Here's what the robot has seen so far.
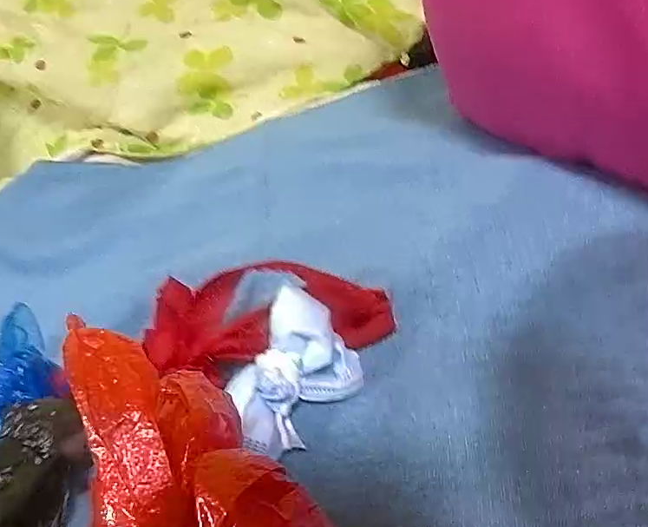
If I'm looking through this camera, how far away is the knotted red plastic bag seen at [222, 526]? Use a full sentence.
Relative to the camera, the knotted red plastic bag seen at [222, 526] sits at a depth of 10.1 centimeters.
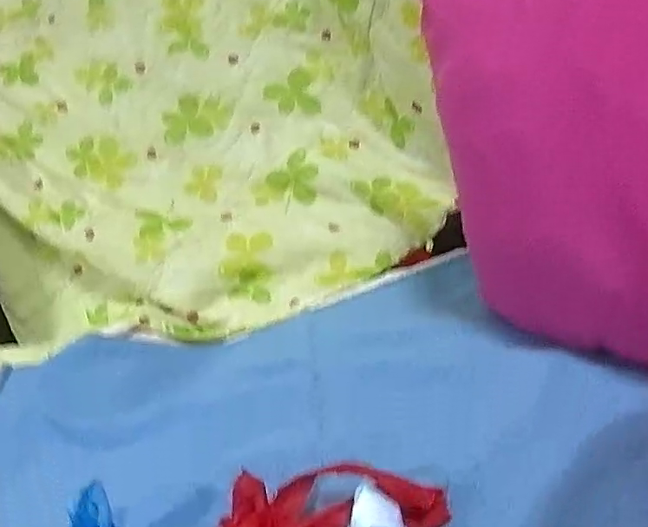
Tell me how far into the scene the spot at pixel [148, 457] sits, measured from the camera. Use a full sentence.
From the lens, the spot at pixel [148, 457] is about 49.6 centimeters away.
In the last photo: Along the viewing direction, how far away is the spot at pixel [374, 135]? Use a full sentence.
The spot at pixel [374, 135] appears at a camera distance of 91.6 centimeters.
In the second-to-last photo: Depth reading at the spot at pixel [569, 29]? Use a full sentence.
The spot at pixel [569, 29] lies at roughly 26.7 centimeters from the camera.
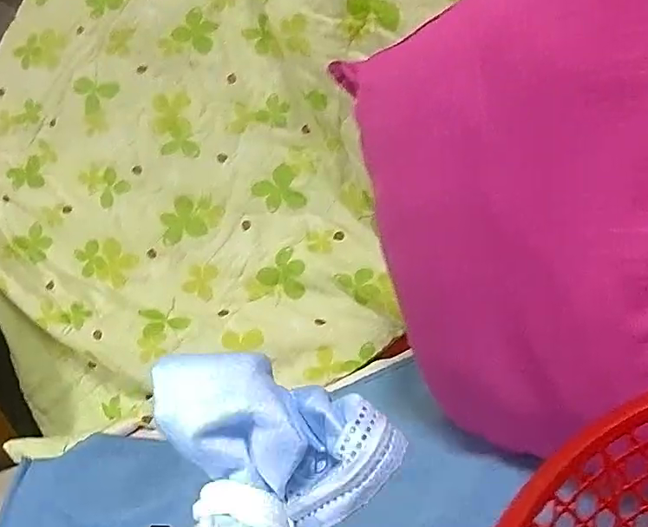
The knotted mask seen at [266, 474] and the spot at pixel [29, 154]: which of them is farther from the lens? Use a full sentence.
Of the knotted mask seen at [266, 474] and the spot at pixel [29, 154], the one farther from the camera is the spot at pixel [29, 154].
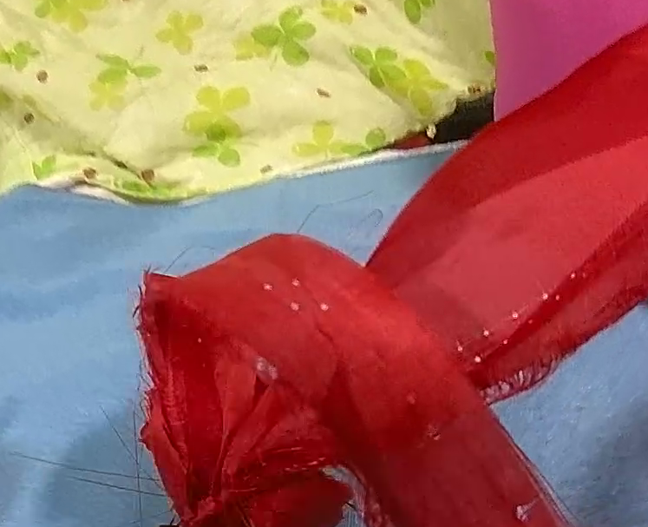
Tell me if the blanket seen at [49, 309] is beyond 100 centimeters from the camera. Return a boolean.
false
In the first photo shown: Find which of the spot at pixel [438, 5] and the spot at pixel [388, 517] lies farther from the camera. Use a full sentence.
Comparing the spot at pixel [388, 517] and the spot at pixel [438, 5], the more distant object is the spot at pixel [438, 5].
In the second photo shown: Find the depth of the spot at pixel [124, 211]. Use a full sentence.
The spot at pixel [124, 211] appears at a camera distance of 93.1 centimeters.
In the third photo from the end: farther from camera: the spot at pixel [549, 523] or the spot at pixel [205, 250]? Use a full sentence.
Between the spot at pixel [549, 523] and the spot at pixel [205, 250], the object deeper in the scene is the spot at pixel [205, 250].
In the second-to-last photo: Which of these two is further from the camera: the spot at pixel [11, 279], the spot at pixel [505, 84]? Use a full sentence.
As for the spot at pixel [11, 279] and the spot at pixel [505, 84], the farther away is the spot at pixel [11, 279].
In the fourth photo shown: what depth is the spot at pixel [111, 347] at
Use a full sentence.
Measured from the camera, the spot at pixel [111, 347] is 36.5 centimeters away.
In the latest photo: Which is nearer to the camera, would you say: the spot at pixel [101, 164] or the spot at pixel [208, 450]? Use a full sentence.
Of the spot at pixel [101, 164] and the spot at pixel [208, 450], the one in front from the camera's view is the spot at pixel [208, 450].
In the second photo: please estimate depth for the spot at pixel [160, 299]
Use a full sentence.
The estimated depth of the spot at pixel [160, 299] from the camera is 87.9 centimeters.
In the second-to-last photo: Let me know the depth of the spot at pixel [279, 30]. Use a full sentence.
Relative to the camera, the spot at pixel [279, 30] sits at a depth of 80.4 centimeters.
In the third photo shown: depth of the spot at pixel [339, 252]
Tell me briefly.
The spot at pixel [339, 252] sits 96.0 centimeters from the camera.
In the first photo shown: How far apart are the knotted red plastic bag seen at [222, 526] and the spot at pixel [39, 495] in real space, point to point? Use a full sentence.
The estimated distance from the spot at pixel [39, 495] to the knotted red plastic bag seen at [222, 526] is 13.2 centimeters.
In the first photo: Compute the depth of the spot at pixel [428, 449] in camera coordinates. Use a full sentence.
The picture puts the spot at pixel [428, 449] at a depth of 21.9 centimeters.
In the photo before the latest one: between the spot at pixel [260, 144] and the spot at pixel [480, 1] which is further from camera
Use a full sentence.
Between the spot at pixel [260, 144] and the spot at pixel [480, 1], the object deeper in the scene is the spot at pixel [260, 144].
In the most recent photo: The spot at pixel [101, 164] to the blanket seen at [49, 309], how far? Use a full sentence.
The straight-line distance between the spot at pixel [101, 164] and the blanket seen at [49, 309] is 30.4 centimeters.
